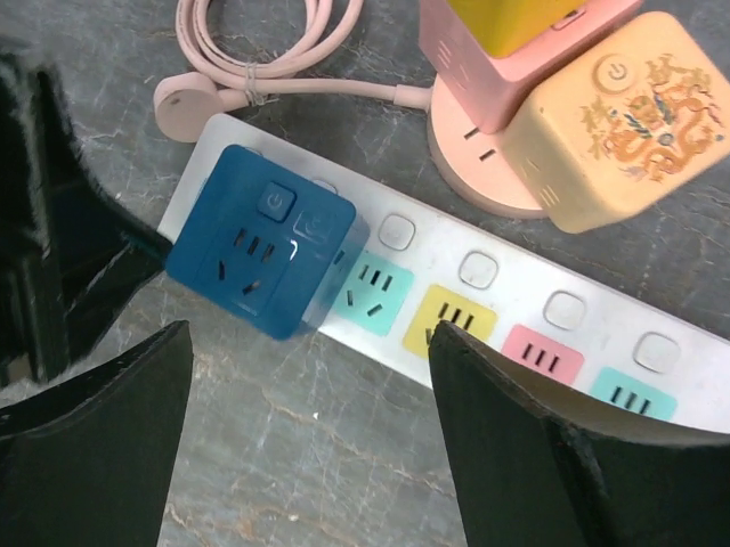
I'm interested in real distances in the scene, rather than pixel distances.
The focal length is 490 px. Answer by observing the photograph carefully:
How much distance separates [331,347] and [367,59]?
0.525ft

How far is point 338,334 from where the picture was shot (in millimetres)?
239

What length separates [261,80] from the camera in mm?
255

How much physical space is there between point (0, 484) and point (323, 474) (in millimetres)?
231

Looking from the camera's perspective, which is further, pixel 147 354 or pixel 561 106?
pixel 561 106

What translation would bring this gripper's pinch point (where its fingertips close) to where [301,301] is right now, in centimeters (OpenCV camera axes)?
(-0.7, -0.7, 3.3)

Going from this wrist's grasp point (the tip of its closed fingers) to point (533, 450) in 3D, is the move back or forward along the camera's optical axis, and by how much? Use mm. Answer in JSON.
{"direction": "back", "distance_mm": 67}

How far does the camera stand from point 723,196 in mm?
258

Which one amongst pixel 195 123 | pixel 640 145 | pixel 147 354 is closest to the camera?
pixel 147 354

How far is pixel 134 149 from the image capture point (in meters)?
0.28

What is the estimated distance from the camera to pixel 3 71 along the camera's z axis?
106 millimetres

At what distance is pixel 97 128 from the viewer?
0.28m

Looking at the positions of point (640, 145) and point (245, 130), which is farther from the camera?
point (245, 130)

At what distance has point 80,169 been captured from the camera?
0.437 feet

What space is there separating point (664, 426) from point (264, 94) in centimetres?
23.6

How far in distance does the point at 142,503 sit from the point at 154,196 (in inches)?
8.57

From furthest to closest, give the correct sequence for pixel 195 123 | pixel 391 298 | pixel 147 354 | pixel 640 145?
pixel 195 123 > pixel 391 298 > pixel 640 145 > pixel 147 354

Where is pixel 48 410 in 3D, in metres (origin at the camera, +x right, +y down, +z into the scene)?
(-0.052, 0.023, 0.076)

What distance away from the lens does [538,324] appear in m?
0.23

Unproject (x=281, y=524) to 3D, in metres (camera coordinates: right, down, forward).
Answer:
(-0.047, 0.140, 0.269)

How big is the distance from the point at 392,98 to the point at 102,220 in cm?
16.0

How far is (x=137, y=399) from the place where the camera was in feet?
0.32

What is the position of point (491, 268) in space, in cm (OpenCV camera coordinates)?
(5.7, -0.2, 23.4)

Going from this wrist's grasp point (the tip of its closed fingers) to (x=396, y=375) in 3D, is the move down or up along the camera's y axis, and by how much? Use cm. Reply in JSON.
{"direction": "down", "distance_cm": 3.7}

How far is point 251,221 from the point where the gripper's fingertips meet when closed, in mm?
58

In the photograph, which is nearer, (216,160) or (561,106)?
(561,106)

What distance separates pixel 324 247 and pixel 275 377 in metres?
0.12
